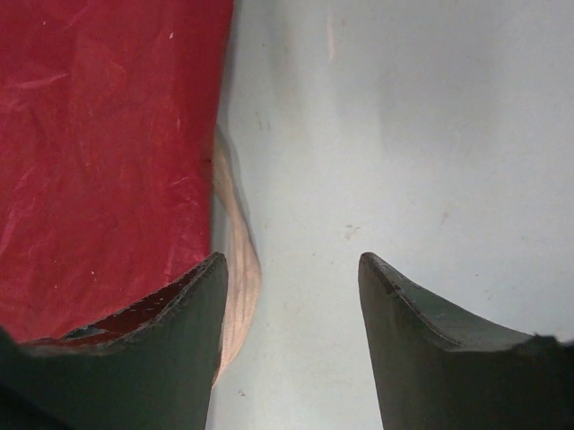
viewer distance to the surface at column 88, row 290: 243 millimeters.
the surface at column 384, row 304 observed depth: 106 millimeters.
depth of the surface at column 42, row 147: 218 millimeters.
3D distance between the surface at column 46, row 279 and the surface at column 384, row 304: 233 millimeters.
